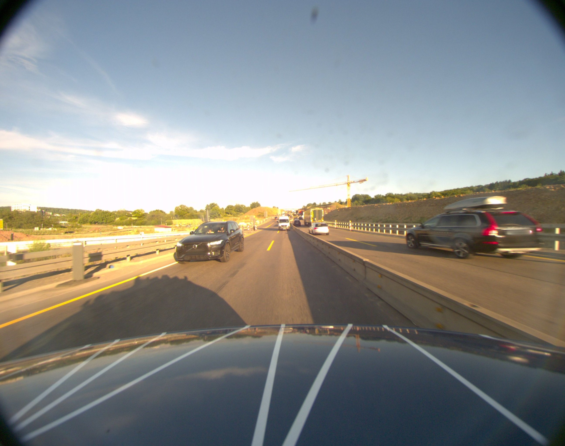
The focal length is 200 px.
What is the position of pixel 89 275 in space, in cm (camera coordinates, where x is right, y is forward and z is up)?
(-686, 701, -177)

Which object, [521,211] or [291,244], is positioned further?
[291,244]

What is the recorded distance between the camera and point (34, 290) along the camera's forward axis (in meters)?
5.52

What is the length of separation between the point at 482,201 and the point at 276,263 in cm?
2531

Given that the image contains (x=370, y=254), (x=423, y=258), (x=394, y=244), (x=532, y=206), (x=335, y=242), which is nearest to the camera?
(x=532, y=206)

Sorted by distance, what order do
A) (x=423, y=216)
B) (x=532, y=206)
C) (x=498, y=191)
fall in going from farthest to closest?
(x=423, y=216), (x=498, y=191), (x=532, y=206)

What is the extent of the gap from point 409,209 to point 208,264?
3367 centimetres

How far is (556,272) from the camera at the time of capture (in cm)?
578

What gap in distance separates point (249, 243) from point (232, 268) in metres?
9.18

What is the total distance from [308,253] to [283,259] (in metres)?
2.10

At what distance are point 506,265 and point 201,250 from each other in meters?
9.56

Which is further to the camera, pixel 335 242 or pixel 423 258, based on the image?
pixel 335 242

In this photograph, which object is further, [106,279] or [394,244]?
[394,244]

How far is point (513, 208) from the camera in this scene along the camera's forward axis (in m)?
5.94

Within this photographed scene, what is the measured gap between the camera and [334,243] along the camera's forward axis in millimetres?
14814

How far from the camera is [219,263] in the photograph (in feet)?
25.9

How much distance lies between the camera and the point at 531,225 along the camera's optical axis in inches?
208

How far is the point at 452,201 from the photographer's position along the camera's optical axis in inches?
992

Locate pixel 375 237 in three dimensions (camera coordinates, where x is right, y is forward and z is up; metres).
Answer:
(9.11, 19.59, -1.16)

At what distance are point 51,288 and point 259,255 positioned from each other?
709cm

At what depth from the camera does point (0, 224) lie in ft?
205

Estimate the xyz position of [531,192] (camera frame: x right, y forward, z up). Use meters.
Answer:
(21.60, 17.26, 2.86)

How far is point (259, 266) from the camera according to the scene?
25.1 ft
